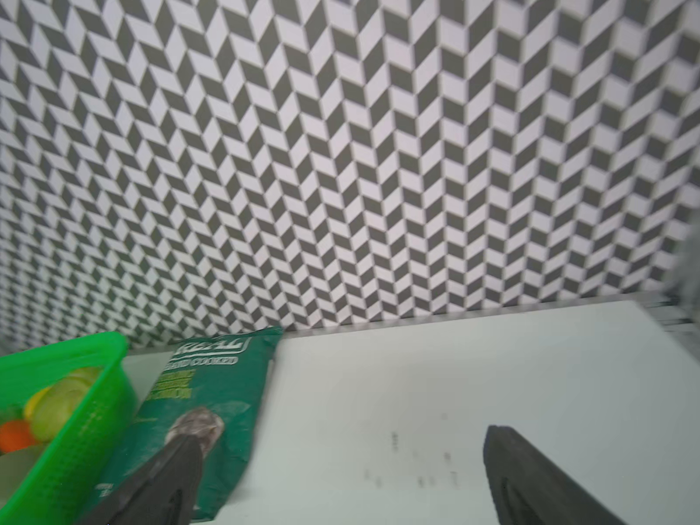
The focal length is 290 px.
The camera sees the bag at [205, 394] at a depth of 365 mm.
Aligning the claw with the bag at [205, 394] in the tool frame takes 146 mm left and 202 mm down.
